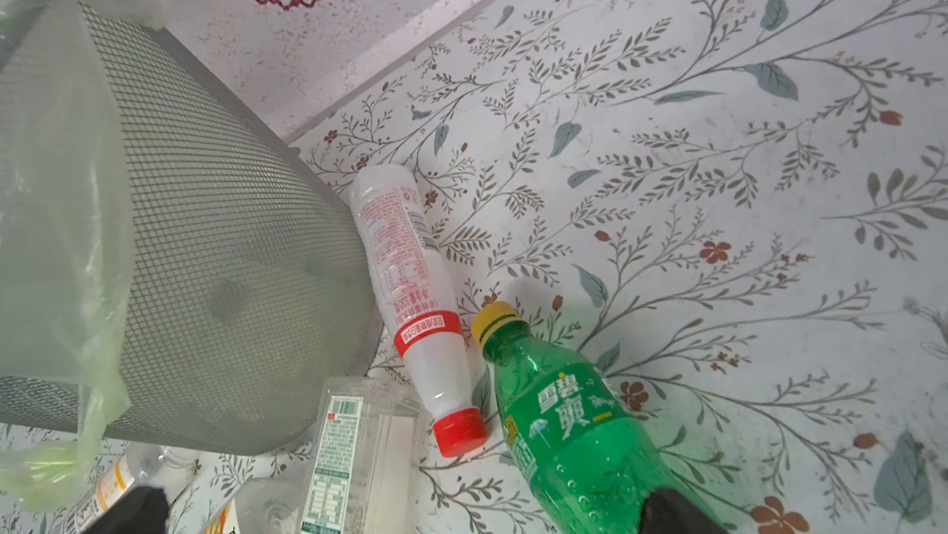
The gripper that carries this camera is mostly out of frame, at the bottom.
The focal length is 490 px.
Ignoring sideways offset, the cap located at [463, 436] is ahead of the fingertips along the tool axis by 14.5 cm.
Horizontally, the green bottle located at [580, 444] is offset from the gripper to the right.
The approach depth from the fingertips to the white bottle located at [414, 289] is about 21.3 cm.
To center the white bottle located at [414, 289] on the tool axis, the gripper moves 0.8 cm to the right and 8.7 cm down.
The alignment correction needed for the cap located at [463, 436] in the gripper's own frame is 3.5 cm to the right and 13.8 cm down.
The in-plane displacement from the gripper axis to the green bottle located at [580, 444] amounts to 7.9 cm to the right and 8.8 cm down.
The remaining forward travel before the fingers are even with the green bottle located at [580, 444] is 9.4 cm.
